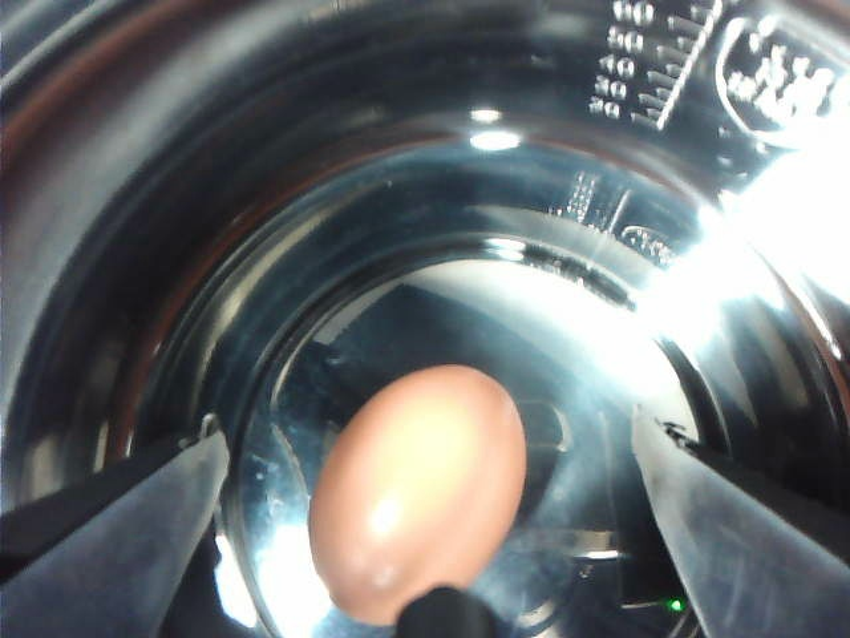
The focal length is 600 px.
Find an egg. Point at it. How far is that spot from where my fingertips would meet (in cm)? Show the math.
Where the fingertips would meet: at (435, 432), depth ~ 13.4 cm
Egg: at (419, 493), depth ~ 11.6 cm
Forward = object depth - fingertip depth = 11.6 - 13.4 = -1.8 cm
Right of the fingertips ~ -0.3 cm
Down from the fingertips ~ 0.8 cm
Straight-line distance = sqrt(forward**2 + right**2 + down**2) = sqrt((-1.8)**2 + (-0.3)**2 + 0.8**2) = 2.0 cm
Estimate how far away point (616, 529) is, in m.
0.168
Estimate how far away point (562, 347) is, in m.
0.181
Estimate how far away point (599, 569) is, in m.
0.167
